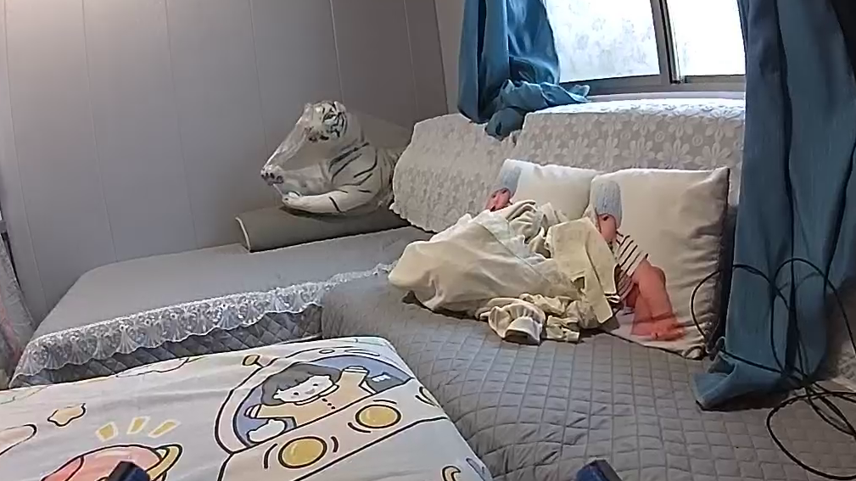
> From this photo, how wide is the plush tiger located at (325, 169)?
0.52 m
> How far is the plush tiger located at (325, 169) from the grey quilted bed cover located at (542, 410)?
1.76 m
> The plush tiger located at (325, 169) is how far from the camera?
2.25 m
